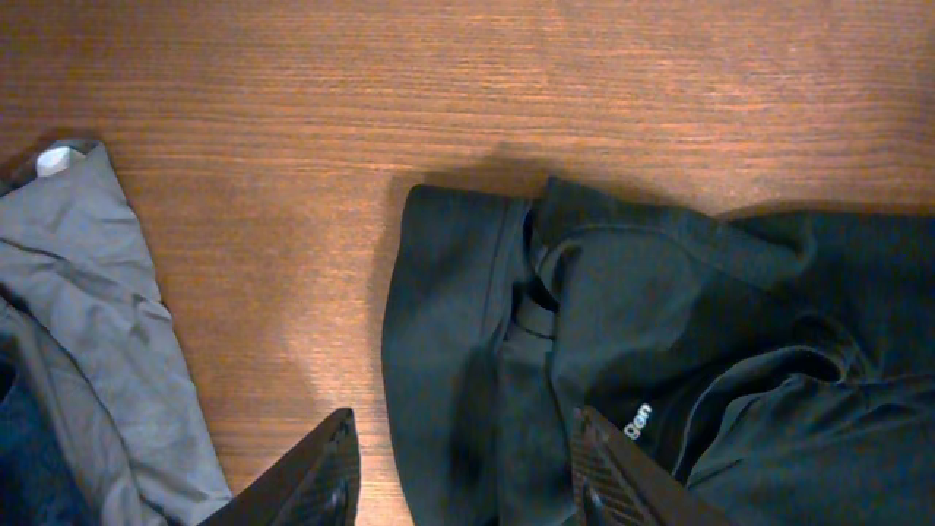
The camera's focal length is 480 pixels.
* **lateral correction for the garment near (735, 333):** right
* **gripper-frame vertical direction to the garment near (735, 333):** down
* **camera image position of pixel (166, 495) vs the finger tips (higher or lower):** lower
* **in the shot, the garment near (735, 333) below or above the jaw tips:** above
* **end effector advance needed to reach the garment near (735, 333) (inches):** 6
